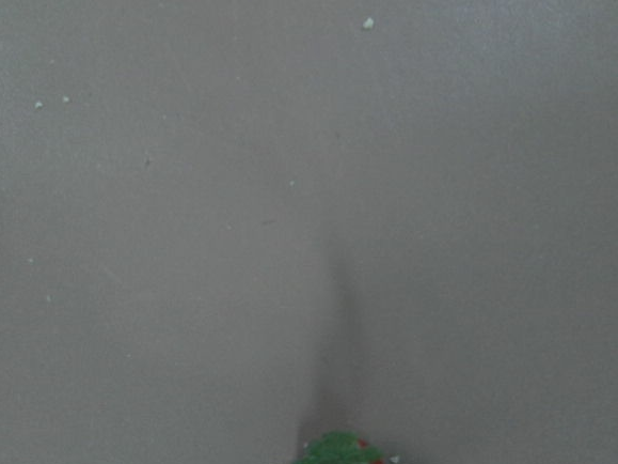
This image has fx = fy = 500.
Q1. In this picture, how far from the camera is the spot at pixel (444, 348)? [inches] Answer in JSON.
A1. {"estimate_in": 6.5}

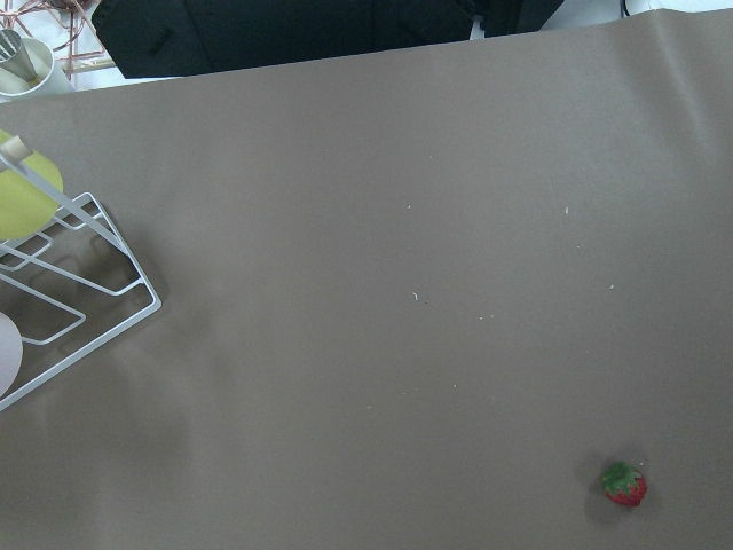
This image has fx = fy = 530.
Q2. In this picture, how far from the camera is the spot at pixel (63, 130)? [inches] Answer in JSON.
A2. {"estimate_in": 20.7}

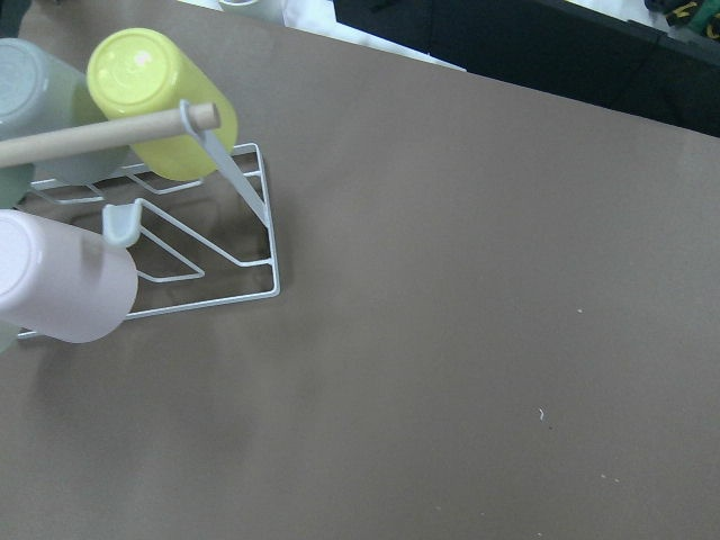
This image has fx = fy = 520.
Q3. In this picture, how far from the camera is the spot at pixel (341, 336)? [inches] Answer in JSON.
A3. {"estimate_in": 16.5}

